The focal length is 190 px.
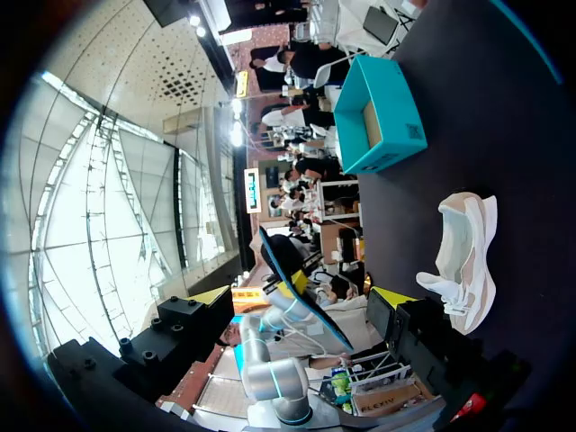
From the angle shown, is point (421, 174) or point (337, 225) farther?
point (337, 225)

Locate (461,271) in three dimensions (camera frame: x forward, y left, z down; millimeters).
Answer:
(264, -315, 98)

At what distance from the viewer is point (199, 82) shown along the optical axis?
391.0 cm

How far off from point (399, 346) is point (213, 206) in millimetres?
6999

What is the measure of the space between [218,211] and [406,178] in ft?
21.996

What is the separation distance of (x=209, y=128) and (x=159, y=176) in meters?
2.256

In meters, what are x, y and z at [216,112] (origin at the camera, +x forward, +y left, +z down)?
(5.241, 2.896, -3.709)

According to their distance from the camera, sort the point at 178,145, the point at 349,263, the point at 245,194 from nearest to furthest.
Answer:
1. the point at 349,263
2. the point at 178,145
3. the point at 245,194

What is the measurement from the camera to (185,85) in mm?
3720

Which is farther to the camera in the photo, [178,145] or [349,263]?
[178,145]

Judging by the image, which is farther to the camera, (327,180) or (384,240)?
(327,180)

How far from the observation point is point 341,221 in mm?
2772

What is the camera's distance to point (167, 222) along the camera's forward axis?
14.774 ft

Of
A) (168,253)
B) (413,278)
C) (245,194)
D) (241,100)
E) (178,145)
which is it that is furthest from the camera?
(245,194)

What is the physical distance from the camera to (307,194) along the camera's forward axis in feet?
11.025

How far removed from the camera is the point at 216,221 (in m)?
6.498

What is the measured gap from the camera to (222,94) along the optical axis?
16.303 ft

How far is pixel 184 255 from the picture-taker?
16.511 ft

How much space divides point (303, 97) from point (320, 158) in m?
2.660

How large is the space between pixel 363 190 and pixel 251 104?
20.869ft

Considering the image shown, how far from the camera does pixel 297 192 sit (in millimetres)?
3902

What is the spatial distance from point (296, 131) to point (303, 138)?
0.326m

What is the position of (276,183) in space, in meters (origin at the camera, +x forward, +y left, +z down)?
(7.335, 0.965, -1.511)
